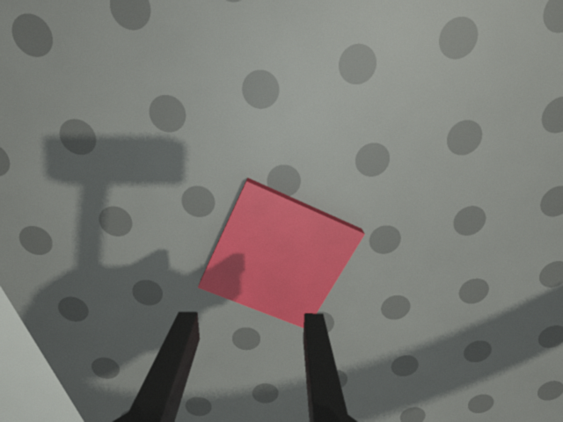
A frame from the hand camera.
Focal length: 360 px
Operator: how far left right up down to get on the surface at (x=98, y=334)
Robot: 11.9cm to the left, 8.9cm down
Operator: is the gripper right of the surface at (x=136, y=336)
Reply YES or NO.
Robot: YES
Operator: With 20cm more along my pointing direction, would I still be short of the tile at (x=279, y=254)? Reply YES or NO.
Robot: NO
Operator: Should the TCP slide left or right to align with the surface at (x=79, y=294)?
Robot: Left
Operator: Find the left/right offset of the tile at (x=279, y=254) relative to the tips of the gripper.
Robot: 0.9cm to the right
Operator: How far must you still advance to be level with the surface at (x=79, y=294)?
Robot: Approx. 10.2cm
Operator: Robot, how far forward along the gripper's pointing direction is the surface at (x=136, y=336) from your fingertips?
Robot: Approx. 10.2cm
